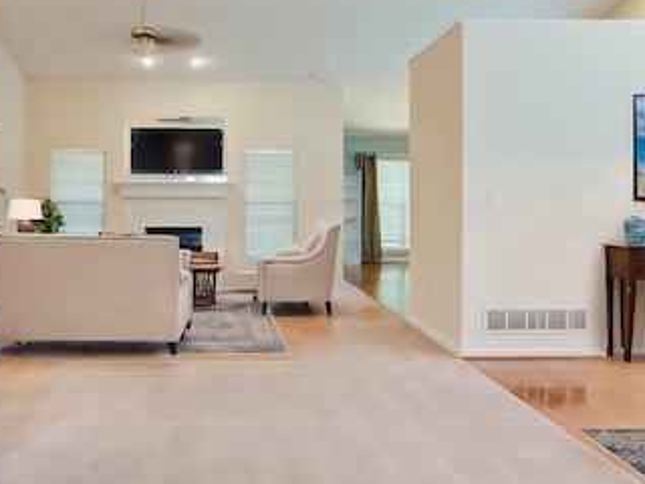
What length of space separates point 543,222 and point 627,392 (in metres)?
1.39

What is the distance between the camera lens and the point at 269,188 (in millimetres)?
9265

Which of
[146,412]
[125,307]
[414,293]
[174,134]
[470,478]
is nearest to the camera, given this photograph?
[470,478]

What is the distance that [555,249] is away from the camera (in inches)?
209

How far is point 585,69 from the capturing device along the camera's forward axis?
17.2 ft

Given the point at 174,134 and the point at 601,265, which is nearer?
the point at 601,265

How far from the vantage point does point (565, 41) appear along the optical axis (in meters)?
5.23

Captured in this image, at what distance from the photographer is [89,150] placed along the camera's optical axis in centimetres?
894

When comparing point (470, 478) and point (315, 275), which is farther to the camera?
point (315, 275)

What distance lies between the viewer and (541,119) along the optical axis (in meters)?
5.23

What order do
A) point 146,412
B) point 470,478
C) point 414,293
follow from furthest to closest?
point 414,293
point 146,412
point 470,478

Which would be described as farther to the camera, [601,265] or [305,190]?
[305,190]

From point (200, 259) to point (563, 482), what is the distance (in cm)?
530

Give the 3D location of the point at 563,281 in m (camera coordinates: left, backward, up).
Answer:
(-1.81, -5.33, -0.29)

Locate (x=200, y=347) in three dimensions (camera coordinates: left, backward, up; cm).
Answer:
(99, -537, -84)

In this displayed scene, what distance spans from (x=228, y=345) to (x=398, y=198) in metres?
8.95

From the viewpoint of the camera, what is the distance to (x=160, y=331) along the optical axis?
5.05 meters

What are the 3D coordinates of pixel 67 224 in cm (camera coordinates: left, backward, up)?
(351, -894, 24)

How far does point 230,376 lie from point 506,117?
2800mm

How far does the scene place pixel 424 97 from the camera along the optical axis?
6089mm

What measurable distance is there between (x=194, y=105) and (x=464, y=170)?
500 cm

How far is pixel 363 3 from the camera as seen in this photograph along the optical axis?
7334mm

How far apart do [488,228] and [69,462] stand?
3.45 m
